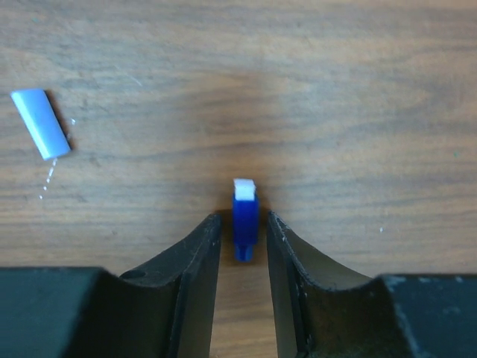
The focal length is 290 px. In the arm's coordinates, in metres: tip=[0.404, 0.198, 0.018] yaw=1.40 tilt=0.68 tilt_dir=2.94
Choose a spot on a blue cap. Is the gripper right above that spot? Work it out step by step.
Blue cap: at (32, 102)
Going straight down, the gripper lands at: (241, 218)
Offset right in the image ≈ -0.091 m
Offset up in the image ≈ 0.056 m
Image right, in the arm's axes = (cos(yaw), sin(yaw)) = (cos(1.40), sin(1.40)) = (0.170, 0.985)
Image up, in the arm's axes = (-sin(yaw), cos(yaw)) = (-0.985, 0.170)
Move = offset right × image right + offset up × image up = -0.091 × (0.170, 0.985) + 0.056 × (-0.985, 0.170) = (-0.071, -0.080) m
Goal = tip + move = (0.404, 0.198) + (-0.071, -0.080) = (0.333, 0.118) m
Length of the move = √((-0.071)² + (-0.080)²) = 0.107 m
Lined up (within 0.02 m)? 0.107 ≥ 0.02, so no
